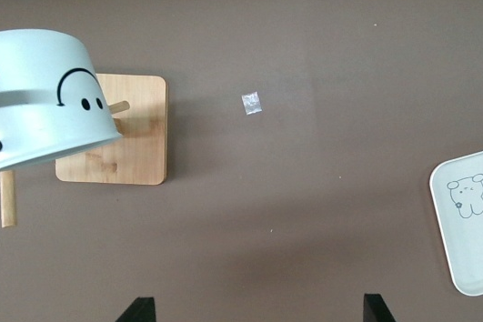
### How far does the TCP still need to travel forward to reach the level of the small pale scrap seen at x=252, y=103? A rough figure will do. Answer in a sentence.
The approach depth from the fingertips to the small pale scrap seen at x=252, y=103 is about 38 cm.

### Please find the distance between the cup seen at x=44, y=99 and the gripper's fingertips. A rough figure will do. Answer in a sentence.
The distance separating the cup seen at x=44, y=99 from the fingertips is 21 cm.

### Sideways move to line up with the small pale scrap seen at x=252, y=103, please. A rough figure will do. Answer in a sentence.
I need to move sideways to line up with the small pale scrap seen at x=252, y=103, and the move is 4 cm to the left.

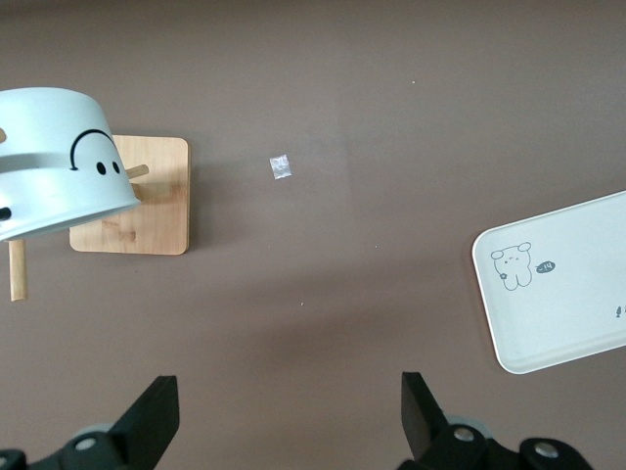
### How far does the TCP still need to travel forward to reach the level of the cup seen at x=54, y=162? A rough figure will do. Answer in a sentence.
The approach depth from the fingertips to the cup seen at x=54, y=162 is about 9 cm.

### Sideways move to line up with the cup seen at x=54, y=162, please. A rough figure will do. Answer in a sentence.
I need to move sideways to line up with the cup seen at x=54, y=162, and the move is 16 cm to the left.

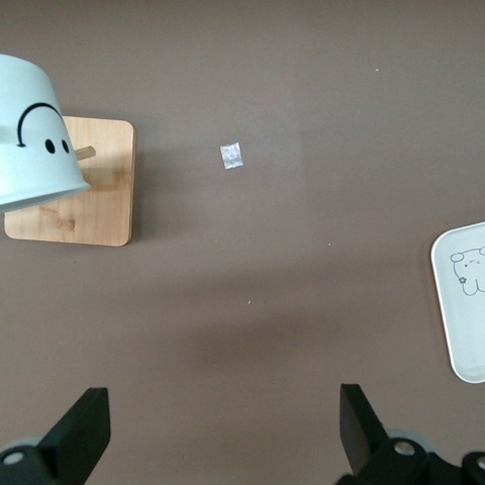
### How far does the TCP still need to travel forward to reach the level of the small white scrap seen at x=230, y=155? A rough figure will do. Answer in a sentence.
The approach depth from the fingertips to the small white scrap seen at x=230, y=155 is about 36 cm.

### Sideways move to line up with the cup seen at x=1, y=132, please. A rough figure will do. Answer in a sentence.
I need to move sideways to line up with the cup seen at x=1, y=132, and the move is 14 cm to the left.

